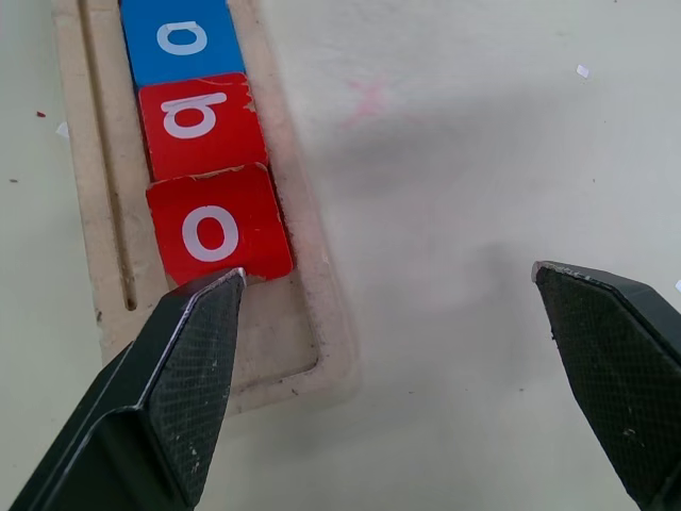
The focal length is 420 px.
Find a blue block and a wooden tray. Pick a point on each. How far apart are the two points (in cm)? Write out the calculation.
Blue block: at (181, 39), depth ≈ 12.2 cm
Wooden tray: at (296, 340), depth ≈ 10.6 cm
Offset in the image plane ≈ 9.2 cm
Depth offset = 12.2 - 10.6 = 1.6 cm
Total distance = √(offset in the image plane² + depth offset²) = √(9.2² + 1.6²) = 9.3 cm
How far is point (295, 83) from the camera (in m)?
0.131
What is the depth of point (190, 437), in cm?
6.7
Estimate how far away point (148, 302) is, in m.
0.101
